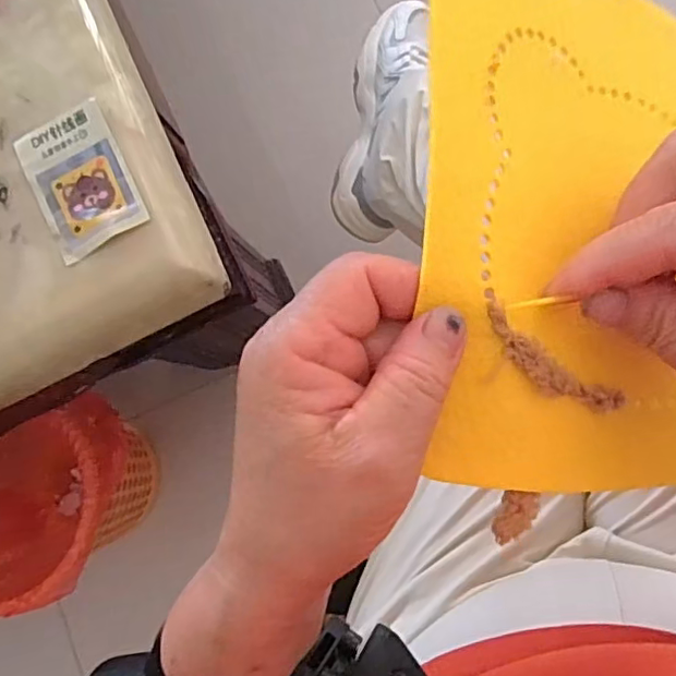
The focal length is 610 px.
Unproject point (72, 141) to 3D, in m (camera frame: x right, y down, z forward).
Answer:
(-0.178, -0.132, 0.429)

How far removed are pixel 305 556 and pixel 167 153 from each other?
1.186 ft

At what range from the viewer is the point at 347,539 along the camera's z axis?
0.575ft

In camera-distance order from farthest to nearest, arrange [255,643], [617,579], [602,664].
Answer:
[617,579] → [602,664] → [255,643]

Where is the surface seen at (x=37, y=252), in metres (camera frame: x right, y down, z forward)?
(-0.199, -0.056, 0.422)

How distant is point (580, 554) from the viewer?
0.353 meters

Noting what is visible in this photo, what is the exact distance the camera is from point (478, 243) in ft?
0.616

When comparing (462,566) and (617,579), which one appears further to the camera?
(462,566)

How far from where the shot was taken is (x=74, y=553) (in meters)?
0.670

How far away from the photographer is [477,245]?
188 millimetres

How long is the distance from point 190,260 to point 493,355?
0.902 ft

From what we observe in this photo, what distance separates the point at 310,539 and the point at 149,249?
28.8 cm

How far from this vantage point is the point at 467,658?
0.292 meters

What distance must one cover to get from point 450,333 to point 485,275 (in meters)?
0.022

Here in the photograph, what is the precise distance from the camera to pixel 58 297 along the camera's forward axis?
0.413 m

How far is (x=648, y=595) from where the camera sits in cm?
29.3

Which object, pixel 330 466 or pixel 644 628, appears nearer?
pixel 330 466

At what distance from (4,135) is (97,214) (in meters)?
0.095

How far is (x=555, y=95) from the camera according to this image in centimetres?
21.0

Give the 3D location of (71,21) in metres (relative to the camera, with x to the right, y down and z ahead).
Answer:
(-0.188, -0.224, 0.454)

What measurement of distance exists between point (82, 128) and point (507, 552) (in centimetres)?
39.2

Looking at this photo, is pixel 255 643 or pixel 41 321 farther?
pixel 41 321

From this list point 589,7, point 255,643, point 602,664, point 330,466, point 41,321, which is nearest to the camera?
point 330,466
